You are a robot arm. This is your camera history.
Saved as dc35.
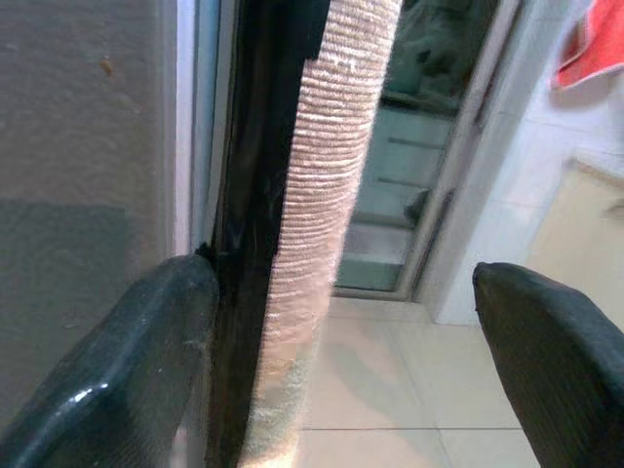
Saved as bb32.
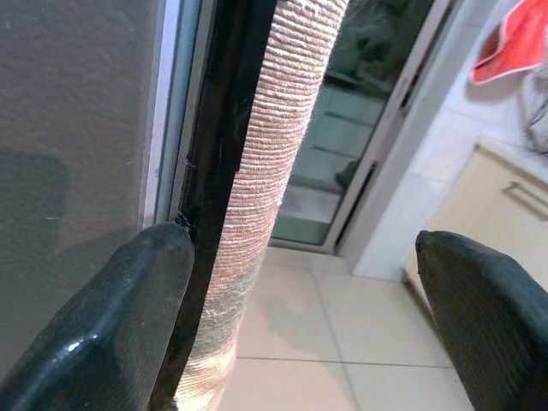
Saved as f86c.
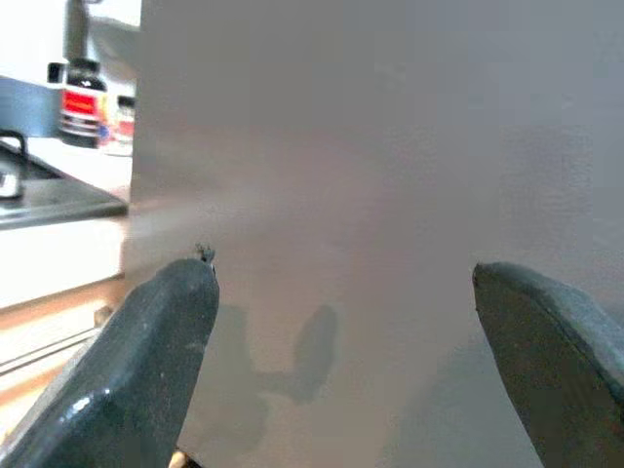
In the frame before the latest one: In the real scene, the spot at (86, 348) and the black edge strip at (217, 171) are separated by 53 mm, point to point.
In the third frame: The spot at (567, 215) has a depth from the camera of 191 mm.
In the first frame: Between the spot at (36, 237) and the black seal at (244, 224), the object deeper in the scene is the spot at (36, 237).
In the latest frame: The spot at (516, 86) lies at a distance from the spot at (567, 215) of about 68 mm.
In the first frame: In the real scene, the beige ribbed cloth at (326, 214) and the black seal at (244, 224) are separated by 22 mm, point to point.
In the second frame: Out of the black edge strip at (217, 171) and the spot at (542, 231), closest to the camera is the black edge strip at (217, 171).
